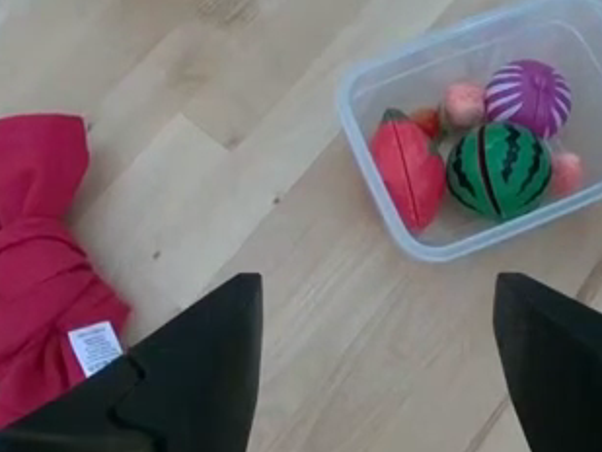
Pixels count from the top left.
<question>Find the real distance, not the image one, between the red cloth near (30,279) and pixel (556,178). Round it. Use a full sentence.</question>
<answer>The 3D distance between the red cloth near (30,279) and pixel (556,178) comes to 32 centimetres.</answer>
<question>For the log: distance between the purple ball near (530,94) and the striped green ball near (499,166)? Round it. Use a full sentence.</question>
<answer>A string stretched from the purple ball near (530,94) to the striped green ball near (499,166) would measure 6 centimetres.</answer>
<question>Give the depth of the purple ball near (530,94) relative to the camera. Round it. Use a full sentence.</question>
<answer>From where the picture was taken, the purple ball near (530,94) is about 39 centimetres away.</answer>
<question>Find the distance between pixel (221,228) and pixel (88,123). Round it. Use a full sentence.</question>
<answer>Measured in 3D, the distance from pixel (221,228) to pixel (88,123) is 12 centimetres.</answer>
